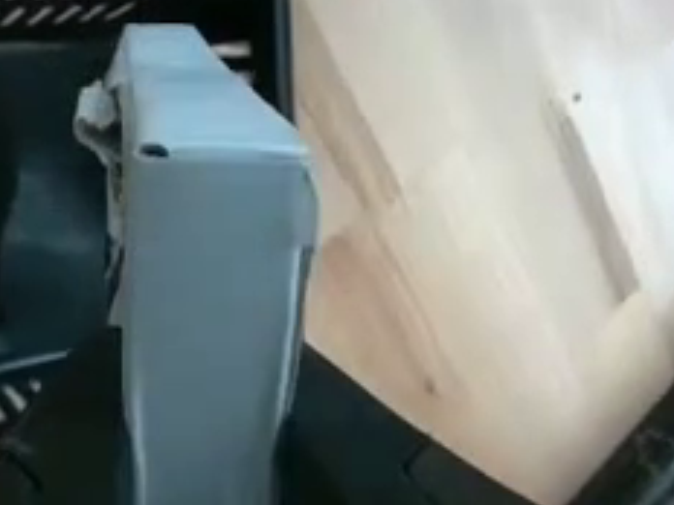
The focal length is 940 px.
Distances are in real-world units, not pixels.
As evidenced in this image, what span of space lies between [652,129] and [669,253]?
0.050 meters

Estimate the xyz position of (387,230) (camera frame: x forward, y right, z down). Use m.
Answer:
(0.308, 0.014, -0.007)

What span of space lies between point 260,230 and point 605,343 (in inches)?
12.73

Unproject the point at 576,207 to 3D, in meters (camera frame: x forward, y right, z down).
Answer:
(0.360, 0.081, -0.016)

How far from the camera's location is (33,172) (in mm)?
228

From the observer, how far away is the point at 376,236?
0.305 m

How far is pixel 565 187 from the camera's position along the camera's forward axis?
0.355 metres

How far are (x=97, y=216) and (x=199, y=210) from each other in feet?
0.573

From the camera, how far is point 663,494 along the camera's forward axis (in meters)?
0.384

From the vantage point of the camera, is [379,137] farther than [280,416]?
Yes

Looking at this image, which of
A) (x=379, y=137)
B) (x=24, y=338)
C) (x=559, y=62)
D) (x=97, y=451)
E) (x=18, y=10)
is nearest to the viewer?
(x=97, y=451)

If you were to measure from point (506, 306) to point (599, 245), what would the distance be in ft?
0.159

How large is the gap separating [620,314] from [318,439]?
32.1cm

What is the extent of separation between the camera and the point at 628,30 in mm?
364

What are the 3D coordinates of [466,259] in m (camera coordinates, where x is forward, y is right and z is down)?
(0.331, 0.040, 0.002)

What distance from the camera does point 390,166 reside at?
12.03 inches

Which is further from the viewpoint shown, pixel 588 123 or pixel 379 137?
pixel 588 123

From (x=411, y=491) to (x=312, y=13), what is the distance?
8.85 inches

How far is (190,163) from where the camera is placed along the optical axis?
7.2cm

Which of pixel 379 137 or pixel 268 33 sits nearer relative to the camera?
pixel 268 33

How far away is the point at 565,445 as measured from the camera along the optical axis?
37.5 cm

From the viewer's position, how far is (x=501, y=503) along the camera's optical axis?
71 millimetres

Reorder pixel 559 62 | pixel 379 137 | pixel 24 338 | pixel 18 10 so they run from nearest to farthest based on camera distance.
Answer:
pixel 18 10
pixel 24 338
pixel 379 137
pixel 559 62
